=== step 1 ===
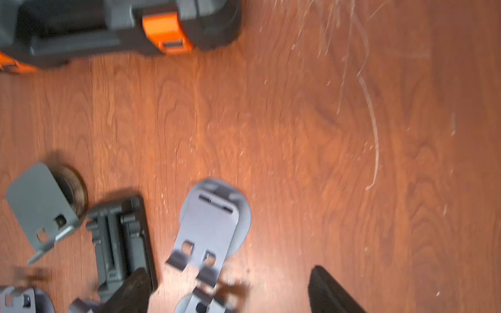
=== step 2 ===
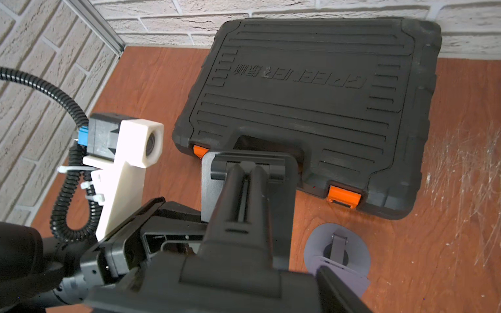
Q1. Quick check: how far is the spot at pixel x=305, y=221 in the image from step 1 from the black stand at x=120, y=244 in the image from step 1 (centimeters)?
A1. around 21.4 cm

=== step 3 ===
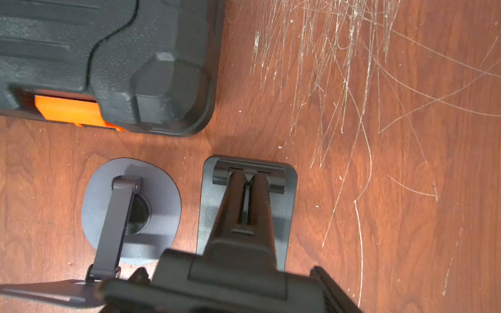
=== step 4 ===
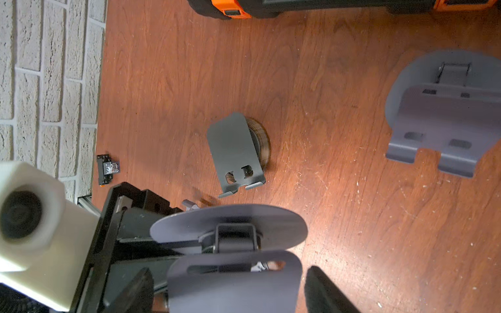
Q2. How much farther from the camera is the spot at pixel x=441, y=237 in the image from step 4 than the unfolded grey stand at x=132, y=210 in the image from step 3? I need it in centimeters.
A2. 5.4 cm

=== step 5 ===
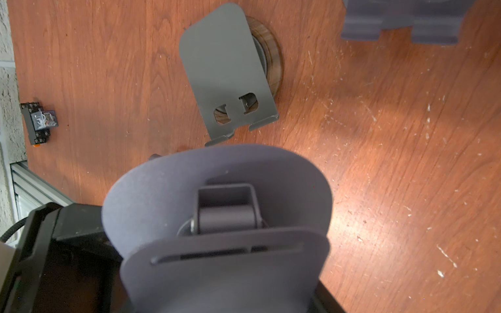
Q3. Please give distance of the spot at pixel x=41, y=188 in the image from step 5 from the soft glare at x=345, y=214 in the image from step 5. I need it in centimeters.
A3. around 58.1 cm

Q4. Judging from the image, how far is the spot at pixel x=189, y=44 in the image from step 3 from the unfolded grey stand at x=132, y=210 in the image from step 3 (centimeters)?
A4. around 13.1 cm

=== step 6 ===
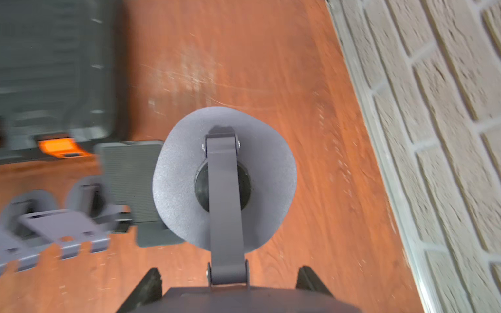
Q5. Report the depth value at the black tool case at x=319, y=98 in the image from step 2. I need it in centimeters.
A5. around 33.8 cm

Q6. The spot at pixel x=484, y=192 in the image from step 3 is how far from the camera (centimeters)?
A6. around 20.3 cm

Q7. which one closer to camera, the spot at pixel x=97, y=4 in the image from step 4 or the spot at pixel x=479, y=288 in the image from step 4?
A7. the spot at pixel x=479, y=288 in the image from step 4

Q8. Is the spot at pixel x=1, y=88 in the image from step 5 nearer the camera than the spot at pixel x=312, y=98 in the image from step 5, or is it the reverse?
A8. the spot at pixel x=312, y=98 in the image from step 5

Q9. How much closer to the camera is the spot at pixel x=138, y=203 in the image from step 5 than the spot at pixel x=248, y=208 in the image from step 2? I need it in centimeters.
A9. 2.4 cm

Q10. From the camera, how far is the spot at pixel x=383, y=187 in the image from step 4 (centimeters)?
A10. around 24.4 cm

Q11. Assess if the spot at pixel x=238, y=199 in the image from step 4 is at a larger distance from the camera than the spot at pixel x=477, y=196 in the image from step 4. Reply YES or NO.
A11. YES

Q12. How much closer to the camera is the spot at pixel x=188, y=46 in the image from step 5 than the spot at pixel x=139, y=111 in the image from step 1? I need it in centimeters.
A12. 8.0 cm

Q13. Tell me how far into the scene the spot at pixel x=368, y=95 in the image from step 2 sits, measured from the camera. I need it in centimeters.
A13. around 32.2 cm

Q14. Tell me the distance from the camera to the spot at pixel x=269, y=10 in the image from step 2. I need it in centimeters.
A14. around 41.6 cm

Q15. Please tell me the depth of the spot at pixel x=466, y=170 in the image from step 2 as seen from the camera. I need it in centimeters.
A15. around 33.6 cm

